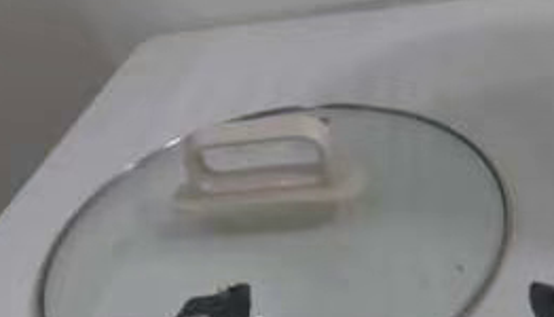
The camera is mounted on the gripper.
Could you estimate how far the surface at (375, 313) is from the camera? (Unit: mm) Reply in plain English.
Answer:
From the lens, the surface at (375, 313) is about 356 mm away.
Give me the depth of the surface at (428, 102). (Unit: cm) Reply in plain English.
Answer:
The range from the camera to the surface at (428, 102) is 53.0 cm.
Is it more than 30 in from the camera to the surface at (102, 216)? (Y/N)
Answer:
N
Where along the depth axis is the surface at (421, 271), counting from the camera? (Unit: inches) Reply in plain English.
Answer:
The surface at (421, 271) appears at a camera distance of 14.7 in.
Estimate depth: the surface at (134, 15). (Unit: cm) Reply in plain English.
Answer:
The surface at (134, 15) appears at a camera distance of 77.9 cm.
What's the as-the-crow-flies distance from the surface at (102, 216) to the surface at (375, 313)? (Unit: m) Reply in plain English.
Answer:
The 3D distance between the surface at (102, 216) and the surface at (375, 313) comes to 0.215 m.
